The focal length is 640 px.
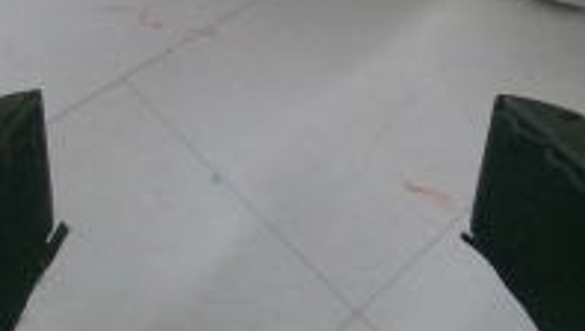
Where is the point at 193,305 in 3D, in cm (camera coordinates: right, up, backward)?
(-2.4, -3.3, -14.9)

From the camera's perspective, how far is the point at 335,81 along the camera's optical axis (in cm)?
19.5

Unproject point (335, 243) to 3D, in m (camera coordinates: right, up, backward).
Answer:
(0.010, -0.020, -0.165)

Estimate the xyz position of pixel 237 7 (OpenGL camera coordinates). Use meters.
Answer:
(-0.018, 0.050, -0.206)

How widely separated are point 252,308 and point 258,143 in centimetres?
4.9

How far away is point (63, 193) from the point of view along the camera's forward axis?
0.522ft

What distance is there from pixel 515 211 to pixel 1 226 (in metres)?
0.08

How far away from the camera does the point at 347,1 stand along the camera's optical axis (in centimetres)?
21.5

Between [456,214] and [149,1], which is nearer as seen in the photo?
[456,214]

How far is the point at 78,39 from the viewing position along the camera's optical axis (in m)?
0.19

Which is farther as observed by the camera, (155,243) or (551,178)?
(155,243)

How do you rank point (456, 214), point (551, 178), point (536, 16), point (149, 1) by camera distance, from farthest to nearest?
point (536, 16) > point (149, 1) > point (456, 214) > point (551, 178)

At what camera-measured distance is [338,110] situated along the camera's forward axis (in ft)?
0.62

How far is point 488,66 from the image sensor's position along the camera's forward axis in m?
0.21

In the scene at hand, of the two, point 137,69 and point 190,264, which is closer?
point 190,264

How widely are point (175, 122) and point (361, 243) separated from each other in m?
0.06

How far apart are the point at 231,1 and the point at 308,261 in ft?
0.30

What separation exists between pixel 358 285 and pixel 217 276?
3.5 centimetres

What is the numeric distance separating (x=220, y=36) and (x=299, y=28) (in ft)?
0.08

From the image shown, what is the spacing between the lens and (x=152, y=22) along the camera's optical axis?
7.74 inches

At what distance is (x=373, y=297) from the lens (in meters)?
0.16

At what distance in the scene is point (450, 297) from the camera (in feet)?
0.53

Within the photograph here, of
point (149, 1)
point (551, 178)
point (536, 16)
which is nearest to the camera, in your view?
point (551, 178)
